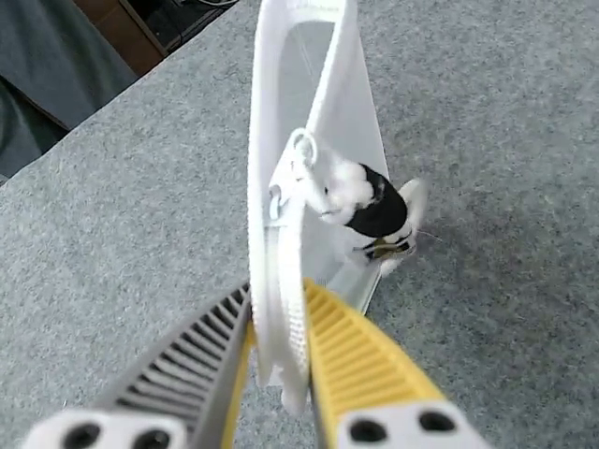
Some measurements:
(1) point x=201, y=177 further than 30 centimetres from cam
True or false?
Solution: True.
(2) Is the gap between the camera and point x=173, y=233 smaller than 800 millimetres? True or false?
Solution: True.
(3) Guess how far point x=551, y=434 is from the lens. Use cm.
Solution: Roughly 24.5 centimetres.
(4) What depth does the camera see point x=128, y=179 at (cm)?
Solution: Roughly 39.7 centimetres.
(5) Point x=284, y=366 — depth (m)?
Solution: Roughly 0.111 metres.
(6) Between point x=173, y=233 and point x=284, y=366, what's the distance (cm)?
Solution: Roughly 27.2 centimetres.
